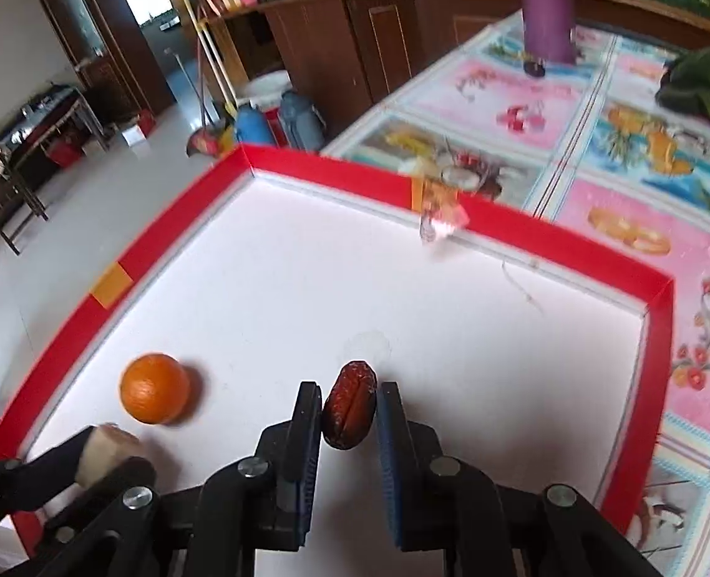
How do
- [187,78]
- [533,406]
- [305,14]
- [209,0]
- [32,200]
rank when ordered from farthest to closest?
[187,78]
[32,200]
[209,0]
[305,14]
[533,406]

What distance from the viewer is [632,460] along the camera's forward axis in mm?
99

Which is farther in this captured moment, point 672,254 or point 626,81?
point 626,81

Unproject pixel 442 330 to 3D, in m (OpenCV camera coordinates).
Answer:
(0.038, 0.018, 0.163)

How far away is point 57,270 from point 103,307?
2.242m

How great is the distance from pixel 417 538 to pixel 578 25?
2.121 ft

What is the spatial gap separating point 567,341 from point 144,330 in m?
0.217

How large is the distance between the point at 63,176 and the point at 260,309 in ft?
12.881

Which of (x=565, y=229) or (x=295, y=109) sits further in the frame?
(x=295, y=109)

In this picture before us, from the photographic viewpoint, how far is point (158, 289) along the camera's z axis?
21.1 centimetres

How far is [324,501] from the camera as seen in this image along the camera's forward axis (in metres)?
0.127

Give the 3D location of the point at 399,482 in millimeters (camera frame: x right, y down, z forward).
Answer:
(10, 42, 76)

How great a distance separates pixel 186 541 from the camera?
6.2cm

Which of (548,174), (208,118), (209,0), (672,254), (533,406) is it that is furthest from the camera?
(208,118)

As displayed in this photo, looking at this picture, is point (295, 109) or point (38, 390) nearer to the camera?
point (38, 390)

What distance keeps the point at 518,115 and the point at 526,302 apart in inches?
7.45

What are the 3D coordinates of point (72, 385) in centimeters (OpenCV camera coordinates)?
(-17.1, 5.9, 18.1)

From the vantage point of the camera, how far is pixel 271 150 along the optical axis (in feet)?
0.748

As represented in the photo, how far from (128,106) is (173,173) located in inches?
71.93

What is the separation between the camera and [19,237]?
7.554 feet

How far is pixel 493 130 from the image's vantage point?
26.2cm

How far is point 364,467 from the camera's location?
0.132 meters

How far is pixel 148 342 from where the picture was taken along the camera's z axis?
188 mm
